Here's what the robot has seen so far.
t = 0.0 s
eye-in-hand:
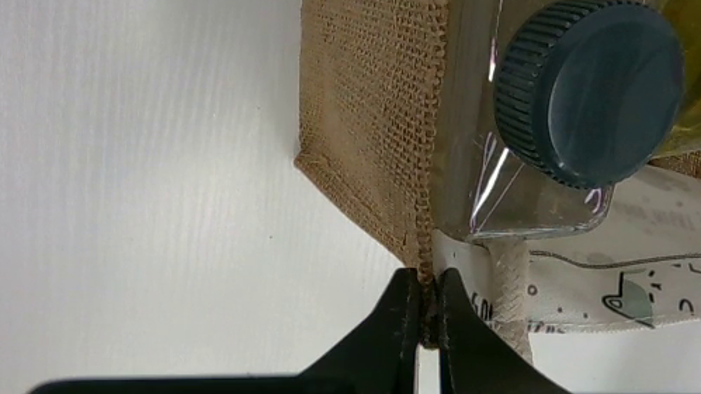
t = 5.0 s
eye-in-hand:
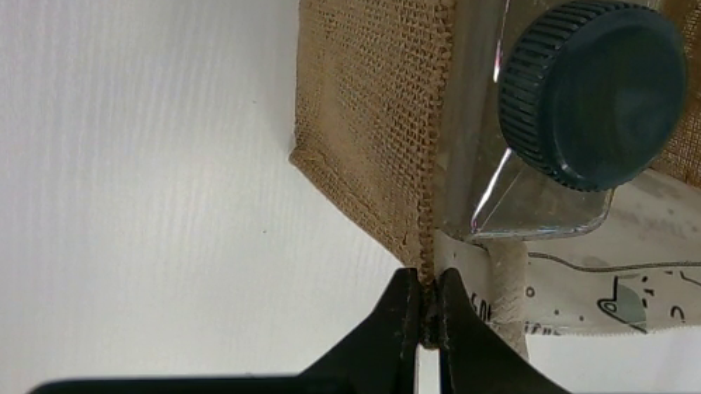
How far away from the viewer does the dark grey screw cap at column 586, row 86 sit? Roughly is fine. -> 10 cm.
